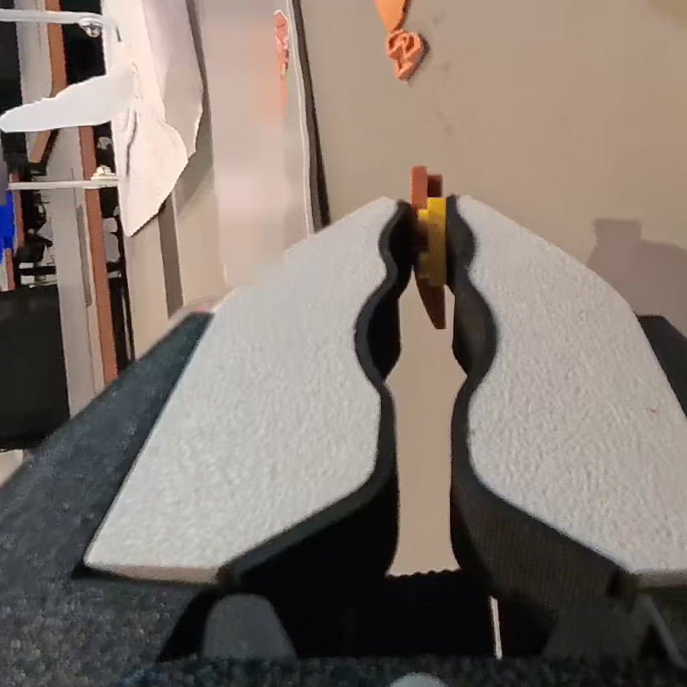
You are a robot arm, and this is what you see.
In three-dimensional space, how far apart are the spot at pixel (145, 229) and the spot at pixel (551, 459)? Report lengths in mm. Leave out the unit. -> 564
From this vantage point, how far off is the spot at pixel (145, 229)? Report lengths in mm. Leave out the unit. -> 593
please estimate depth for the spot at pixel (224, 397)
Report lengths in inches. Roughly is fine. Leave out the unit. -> 3
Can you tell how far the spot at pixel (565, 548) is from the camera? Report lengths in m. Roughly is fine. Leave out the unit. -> 0.07
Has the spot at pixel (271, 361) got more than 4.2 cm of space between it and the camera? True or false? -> True.
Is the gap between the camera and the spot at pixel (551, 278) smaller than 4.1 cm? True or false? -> False.
